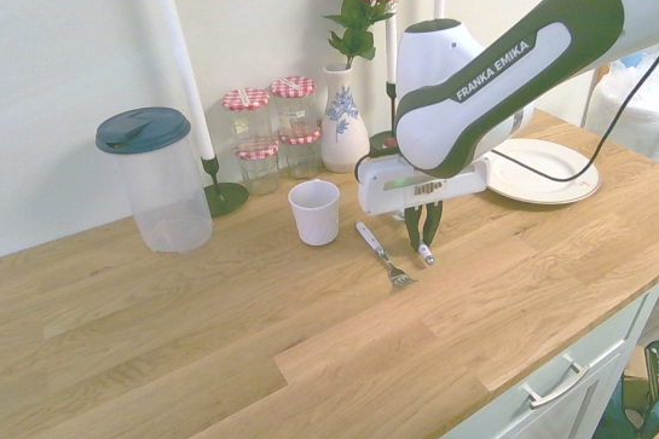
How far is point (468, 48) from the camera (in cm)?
53.9
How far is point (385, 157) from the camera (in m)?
0.65
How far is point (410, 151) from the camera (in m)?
0.50
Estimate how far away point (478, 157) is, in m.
0.51
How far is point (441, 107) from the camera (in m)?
0.46
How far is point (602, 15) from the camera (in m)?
0.35
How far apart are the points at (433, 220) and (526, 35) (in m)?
0.38
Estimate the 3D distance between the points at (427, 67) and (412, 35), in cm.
3.9
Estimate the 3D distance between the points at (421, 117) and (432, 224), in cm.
28.8
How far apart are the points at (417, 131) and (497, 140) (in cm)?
9.8
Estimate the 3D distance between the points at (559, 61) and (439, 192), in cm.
33.6
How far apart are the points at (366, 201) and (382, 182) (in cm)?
3.6
